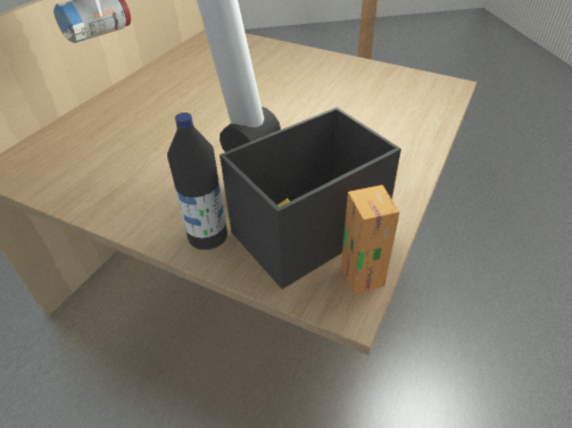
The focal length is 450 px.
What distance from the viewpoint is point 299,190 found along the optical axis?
42.71 inches

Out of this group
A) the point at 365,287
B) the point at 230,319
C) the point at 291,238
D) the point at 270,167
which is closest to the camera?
the point at 291,238

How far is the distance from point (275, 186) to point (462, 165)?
4.791 ft

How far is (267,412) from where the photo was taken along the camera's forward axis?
135.5 centimetres

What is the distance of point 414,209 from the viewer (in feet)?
3.525

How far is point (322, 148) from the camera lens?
41.14 inches

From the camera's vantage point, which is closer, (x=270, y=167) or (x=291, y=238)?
(x=291, y=238)

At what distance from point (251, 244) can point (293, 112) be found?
0.591 meters

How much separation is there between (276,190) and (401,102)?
0.637 metres

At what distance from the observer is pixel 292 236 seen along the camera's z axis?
32.82 inches

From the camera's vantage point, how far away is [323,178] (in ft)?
3.660

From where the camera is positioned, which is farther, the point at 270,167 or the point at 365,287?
the point at 270,167

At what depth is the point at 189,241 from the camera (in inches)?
39.75

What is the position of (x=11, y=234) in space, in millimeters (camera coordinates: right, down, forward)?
(-809, 60, 1388)

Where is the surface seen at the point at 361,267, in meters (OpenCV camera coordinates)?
(0.142, 0.101, 0.847)

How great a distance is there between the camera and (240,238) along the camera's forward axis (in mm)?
1001

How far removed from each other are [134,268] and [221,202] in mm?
952
